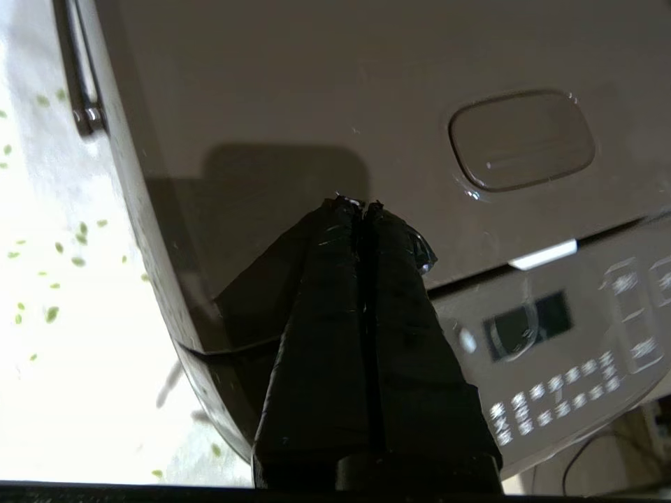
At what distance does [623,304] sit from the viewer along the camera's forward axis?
181mm

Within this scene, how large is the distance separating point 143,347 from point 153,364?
13 mm

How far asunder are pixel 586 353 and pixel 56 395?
299mm

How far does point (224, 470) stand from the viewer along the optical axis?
0.310m

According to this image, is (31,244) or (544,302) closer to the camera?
(544,302)

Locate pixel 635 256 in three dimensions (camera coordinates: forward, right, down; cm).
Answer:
(18.5, 11.9, 0.2)

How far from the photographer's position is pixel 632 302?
18.2 centimetres

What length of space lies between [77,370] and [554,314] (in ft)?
0.928

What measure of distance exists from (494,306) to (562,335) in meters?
0.031

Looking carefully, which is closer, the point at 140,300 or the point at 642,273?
the point at 642,273

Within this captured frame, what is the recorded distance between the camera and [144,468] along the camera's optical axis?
29.2 cm

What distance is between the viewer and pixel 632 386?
180 mm

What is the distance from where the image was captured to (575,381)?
171 millimetres

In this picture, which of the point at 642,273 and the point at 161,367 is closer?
the point at 642,273

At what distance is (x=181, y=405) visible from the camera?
1.005 feet

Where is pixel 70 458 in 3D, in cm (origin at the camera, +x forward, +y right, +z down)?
(27.8, -16.9, 13.2)

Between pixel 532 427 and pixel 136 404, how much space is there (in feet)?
0.808

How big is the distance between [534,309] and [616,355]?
1.68 inches

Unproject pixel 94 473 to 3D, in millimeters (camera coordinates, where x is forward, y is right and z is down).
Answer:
(282, -156, 143)

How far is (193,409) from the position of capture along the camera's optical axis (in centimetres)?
30.8

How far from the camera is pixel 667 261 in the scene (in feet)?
0.626
